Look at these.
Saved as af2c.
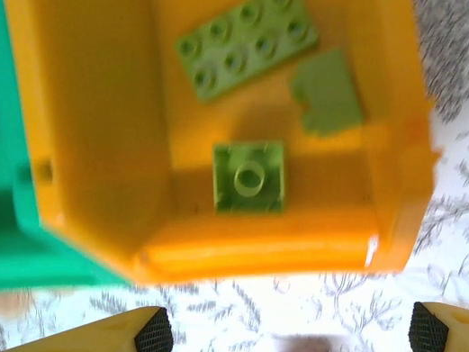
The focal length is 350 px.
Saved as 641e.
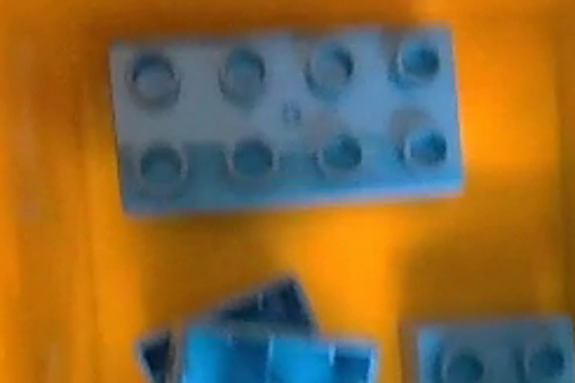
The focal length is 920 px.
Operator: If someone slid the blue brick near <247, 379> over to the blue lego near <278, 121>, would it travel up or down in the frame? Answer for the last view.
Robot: up
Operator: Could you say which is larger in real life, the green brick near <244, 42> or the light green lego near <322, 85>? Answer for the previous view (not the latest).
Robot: the green brick
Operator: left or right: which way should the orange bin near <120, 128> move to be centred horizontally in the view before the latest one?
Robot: right
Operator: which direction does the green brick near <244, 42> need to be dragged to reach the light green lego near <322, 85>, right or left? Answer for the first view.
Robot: right
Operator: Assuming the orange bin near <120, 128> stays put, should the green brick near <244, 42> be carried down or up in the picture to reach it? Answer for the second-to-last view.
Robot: down
